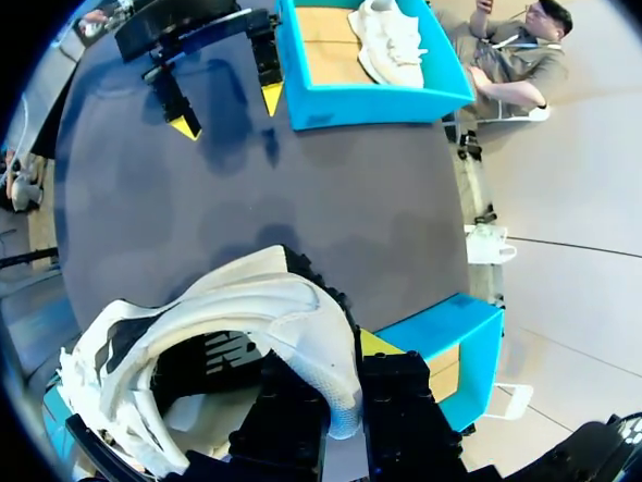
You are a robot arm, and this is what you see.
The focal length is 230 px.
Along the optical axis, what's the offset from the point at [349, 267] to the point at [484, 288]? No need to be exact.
109 centimeters
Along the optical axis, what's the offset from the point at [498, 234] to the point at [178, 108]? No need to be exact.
-101 centimeters
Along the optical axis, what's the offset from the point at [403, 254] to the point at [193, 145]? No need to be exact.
-10 centimeters
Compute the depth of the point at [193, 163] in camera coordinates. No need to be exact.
34 centimeters
